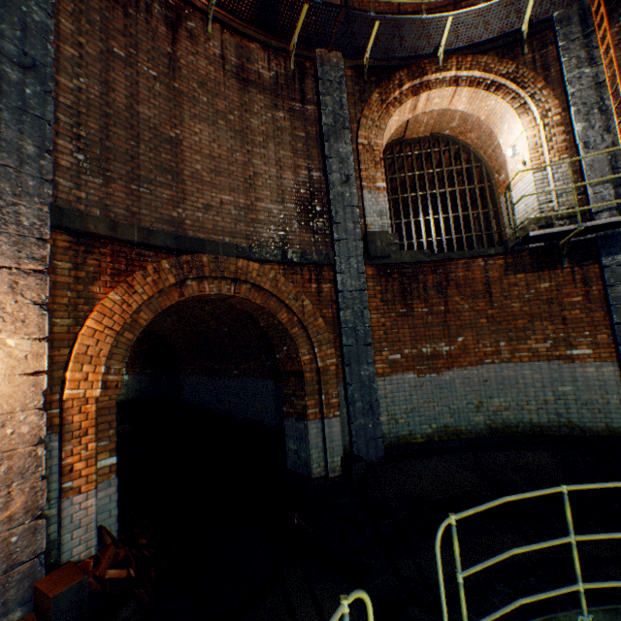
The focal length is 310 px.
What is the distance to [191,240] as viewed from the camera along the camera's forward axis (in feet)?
17.3

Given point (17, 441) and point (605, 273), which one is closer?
point (17, 441)

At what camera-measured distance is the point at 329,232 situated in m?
6.93

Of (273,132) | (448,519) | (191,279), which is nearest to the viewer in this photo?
(448,519)

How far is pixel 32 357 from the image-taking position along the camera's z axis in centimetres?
345

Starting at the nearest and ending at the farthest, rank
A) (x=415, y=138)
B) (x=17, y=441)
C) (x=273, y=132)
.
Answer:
1. (x=17, y=441)
2. (x=273, y=132)
3. (x=415, y=138)

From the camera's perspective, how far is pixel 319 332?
637cm

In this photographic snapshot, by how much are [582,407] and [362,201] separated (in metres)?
6.34

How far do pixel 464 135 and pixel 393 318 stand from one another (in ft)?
23.4

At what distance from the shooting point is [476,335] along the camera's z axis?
22.9 feet

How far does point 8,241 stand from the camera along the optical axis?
340 centimetres

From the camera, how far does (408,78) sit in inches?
301

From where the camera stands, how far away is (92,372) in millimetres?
3967

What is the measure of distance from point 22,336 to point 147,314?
59.7 inches

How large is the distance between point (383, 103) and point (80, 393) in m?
8.46

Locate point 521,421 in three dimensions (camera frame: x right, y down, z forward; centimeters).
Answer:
(451, 237, 664)

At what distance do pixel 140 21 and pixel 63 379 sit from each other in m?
5.96

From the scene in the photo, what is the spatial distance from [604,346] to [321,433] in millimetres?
5983

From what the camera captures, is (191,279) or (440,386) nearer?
(191,279)

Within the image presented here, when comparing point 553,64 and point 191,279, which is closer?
point 191,279

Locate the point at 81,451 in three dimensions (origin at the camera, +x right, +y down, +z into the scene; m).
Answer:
(-2.79, 1.72, 3.78)

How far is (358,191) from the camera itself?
7.27 m

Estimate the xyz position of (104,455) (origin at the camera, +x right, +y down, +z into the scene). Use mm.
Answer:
(-2721, 1914, 4098)
